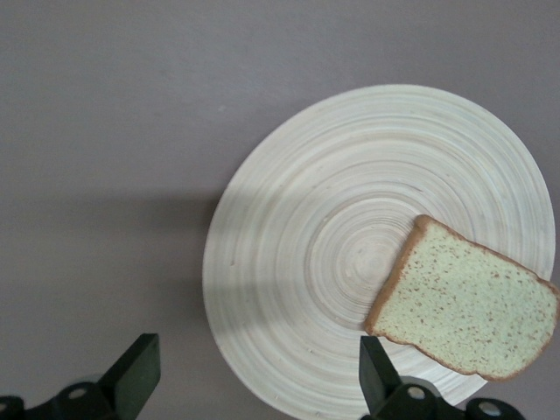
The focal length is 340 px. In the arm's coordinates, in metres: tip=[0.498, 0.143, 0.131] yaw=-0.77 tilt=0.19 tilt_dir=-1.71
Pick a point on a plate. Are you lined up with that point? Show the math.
Plate: pixel (311, 222)
Where the gripper would land: (253, 256)
Error right in the picture ≈ 0.051 m
Error up in the picture ≈ 0.023 m
Picture right, in the arm's axes = (cos(yaw), sin(yaw)) = (cos(-0.77), sin(-0.77)) = (0.718, -0.696)
Picture up, in the arm's axes = (-sin(yaw), cos(yaw)) = (0.696, 0.718)
Move = error right * picture right + error up * picture up = 0.051 * (0.718, -0.696) + 0.023 * (0.696, 0.718) = (0.053, -0.019) m
New position = tip + move = (0.498, 0.143) + (0.053, -0.019) = (0.551, 0.124) m
Distance to move = sqrt(0.053^2 + (-0.019)^2) = 0.056 m
Lined up (within 0.02 m)? 0.056 >= 0.02, so no
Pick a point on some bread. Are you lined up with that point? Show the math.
Bread: pixel (456, 299)
Where the gripper would land: (253, 256)
Error right in the picture ≈ 0.170 m
Error up in the picture ≈ -0.044 m
Picture right, in the arm's axes = (cos(yaw), sin(yaw)) = (cos(-0.77), sin(-0.77)) = (0.718, -0.696)
Picture up, in the arm's axes = (-sin(yaw), cos(yaw)) = (0.696, 0.718)
Move = error right * picture right + error up * picture up = 0.170 * (0.718, -0.696) + (-0.044) * (0.696, 0.718) = (0.091, -0.150) m
New position = tip + move = (0.498, 0.143) + (0.091, -0.150) = (0.589, -0.007) m
Distance to move = sqrt(0.091^2 + (-0.150)^2) = 0.175 m
Lined up (within 0.02 m)? 0.175 >= 0.02, so no
